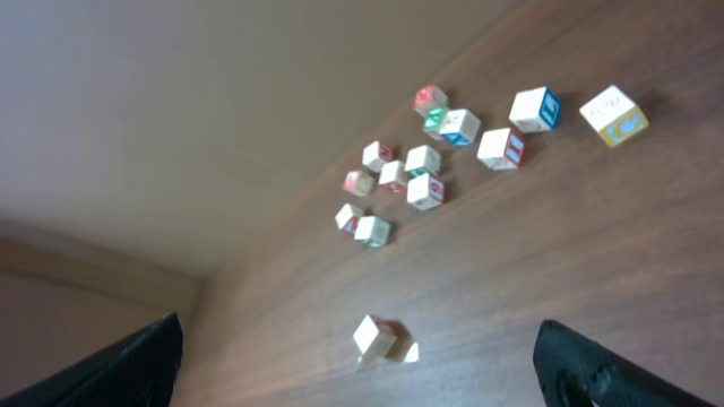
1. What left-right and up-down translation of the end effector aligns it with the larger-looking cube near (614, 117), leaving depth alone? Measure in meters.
0.193 m right, 0.016 m up
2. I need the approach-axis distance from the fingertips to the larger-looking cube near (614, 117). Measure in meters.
0.208 m
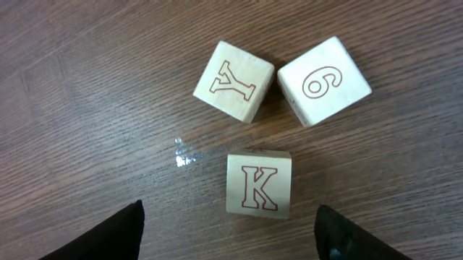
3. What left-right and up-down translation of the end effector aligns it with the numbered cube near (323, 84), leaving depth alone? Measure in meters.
0.042 m right, 0.046 m up
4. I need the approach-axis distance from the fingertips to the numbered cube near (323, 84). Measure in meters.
0.031 m
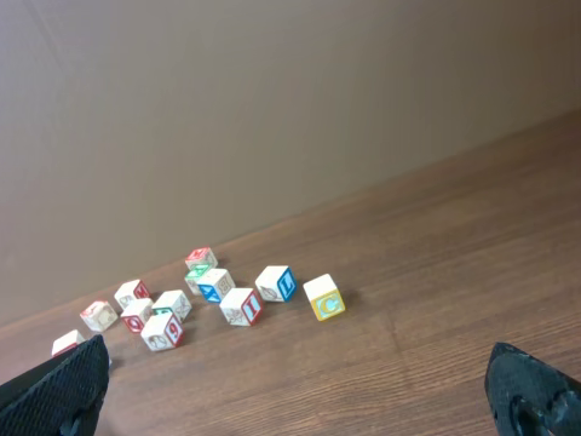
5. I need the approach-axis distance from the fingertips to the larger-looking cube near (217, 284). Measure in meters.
0.332 m
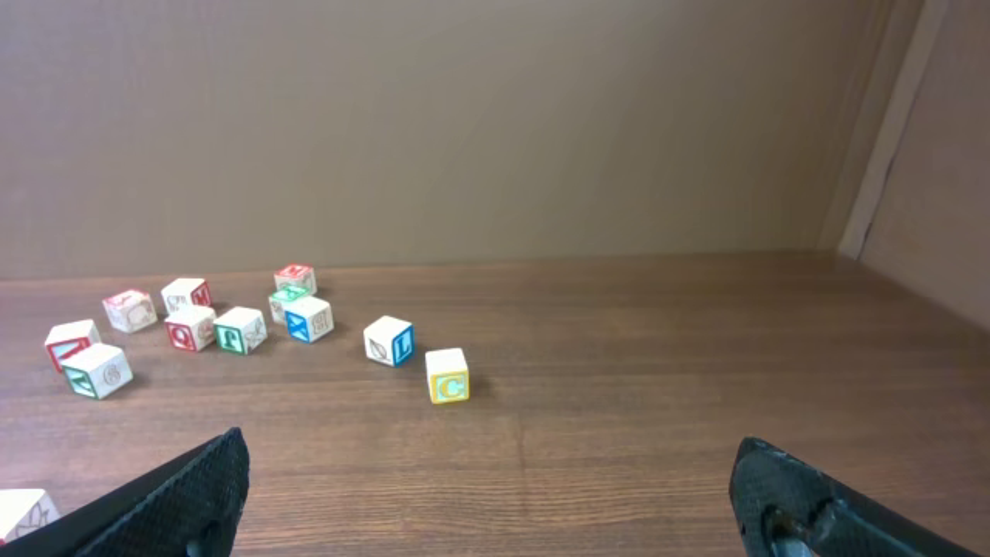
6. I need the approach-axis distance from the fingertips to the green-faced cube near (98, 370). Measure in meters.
0.249 m
